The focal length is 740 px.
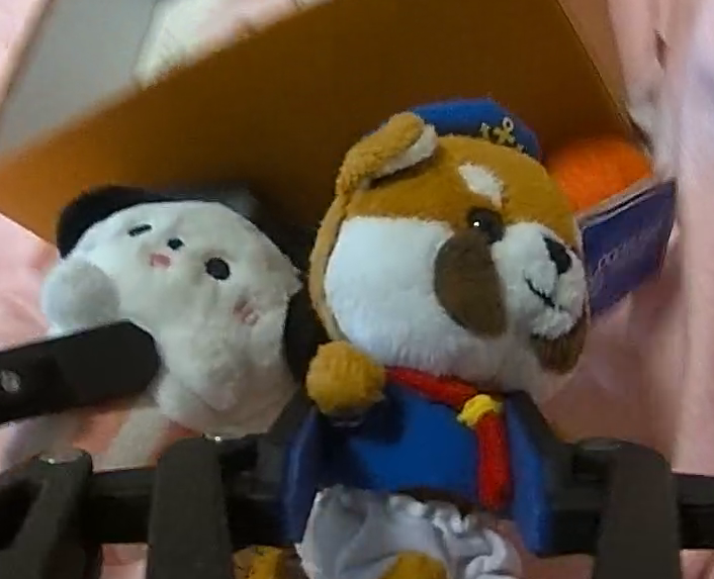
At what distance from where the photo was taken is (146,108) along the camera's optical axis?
0.283 m

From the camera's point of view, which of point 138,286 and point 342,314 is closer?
point 342,314

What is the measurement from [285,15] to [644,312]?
14.7 centimetres

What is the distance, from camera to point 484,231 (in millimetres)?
138

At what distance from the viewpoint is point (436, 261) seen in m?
0.135

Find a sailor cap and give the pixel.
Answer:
[479, 122]

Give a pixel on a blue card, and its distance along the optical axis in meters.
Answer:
(632, 246), 0.197 meters

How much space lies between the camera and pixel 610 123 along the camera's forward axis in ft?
0.882

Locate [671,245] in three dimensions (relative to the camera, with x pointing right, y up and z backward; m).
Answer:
(0.095, 0.013, -0.216)

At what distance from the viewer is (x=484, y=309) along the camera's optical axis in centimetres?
13.1

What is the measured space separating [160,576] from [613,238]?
0.154 meters

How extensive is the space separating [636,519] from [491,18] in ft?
0.619

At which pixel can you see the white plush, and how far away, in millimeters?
(187, 276), 200 millimeters

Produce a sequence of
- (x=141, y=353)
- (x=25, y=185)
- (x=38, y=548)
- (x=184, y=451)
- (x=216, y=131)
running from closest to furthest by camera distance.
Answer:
(x=38, y=548), (x=184, y=451), (x=141, y=353), (x=216, y=131), (x=25, y=185)

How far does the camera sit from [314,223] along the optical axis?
34.6 centimetres

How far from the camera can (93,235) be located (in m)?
0.211

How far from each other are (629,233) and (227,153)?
173 millimetres

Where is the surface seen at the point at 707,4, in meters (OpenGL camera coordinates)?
(0.101, 0.082, -0.192)

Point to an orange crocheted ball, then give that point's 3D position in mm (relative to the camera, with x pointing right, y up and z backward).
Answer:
(597,170), at (86, 42, -259)

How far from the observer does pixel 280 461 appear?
0.101 m

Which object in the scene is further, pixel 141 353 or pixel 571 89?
pixel 571 89
